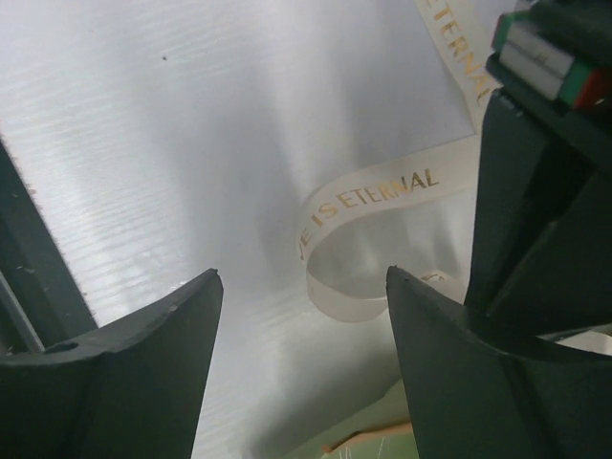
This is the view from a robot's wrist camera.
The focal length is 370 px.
[request] What's the camera's distance to the gold-lettered ribbon located at (378, 186)? Round it. Answer in a sentence.
[reply] Judging by eye, the gold-lettered ribbon located at (378, 186) is 0.19 m from the camera.
[request] Quick one: depth of the spot at (285, 257)? Round it. Answer in a sentence.
[reply] From the viewpoint of this photo, the spot at (285, 257) is 0.18 m away.
[request] How far does the spot at (361, 124) lie from the point of view of this shot? Round it. Answer in a sentence.
[reply] From where the picture was taken, the spot at (361, 124) is about 0.18 m away.
